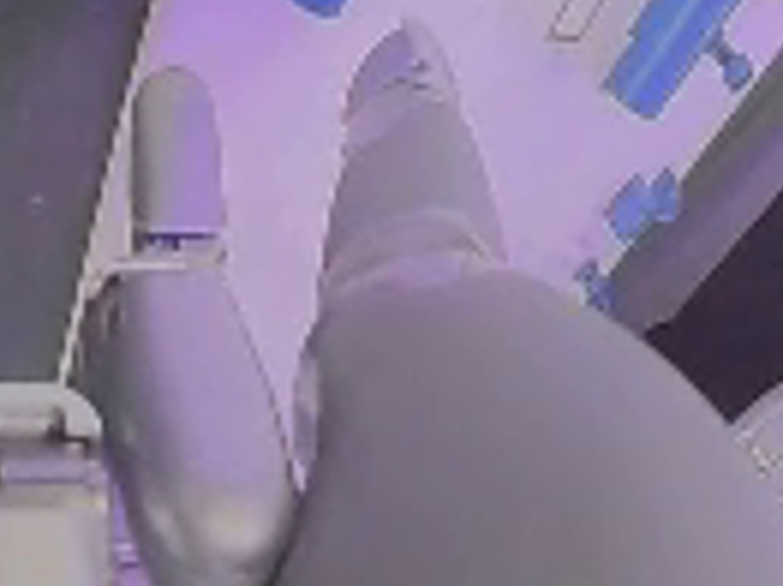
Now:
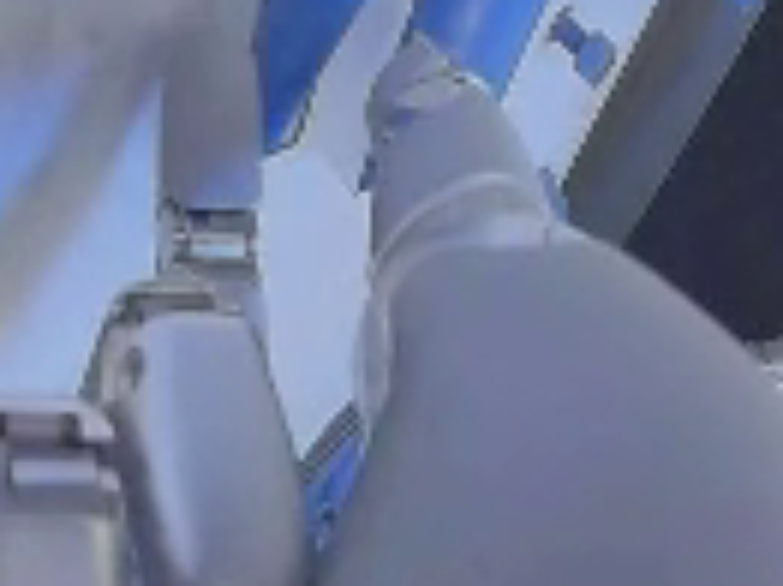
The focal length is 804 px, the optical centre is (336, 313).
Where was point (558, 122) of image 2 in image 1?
[690, 126]
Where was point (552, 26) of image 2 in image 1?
[712, 42]
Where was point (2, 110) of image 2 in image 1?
out of view
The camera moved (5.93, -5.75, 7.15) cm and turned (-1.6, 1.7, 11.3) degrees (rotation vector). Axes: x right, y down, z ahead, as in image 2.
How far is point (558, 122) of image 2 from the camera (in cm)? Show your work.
In image 1: (690, 126)
Lens distortion: too large to triangulate
Estimated depth ≈ 30.7 cm
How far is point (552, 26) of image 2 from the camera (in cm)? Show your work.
In image 1: (712, 42)
Lens distortion: too large to triangulate
Estimated depth ≈ 23.0 cm
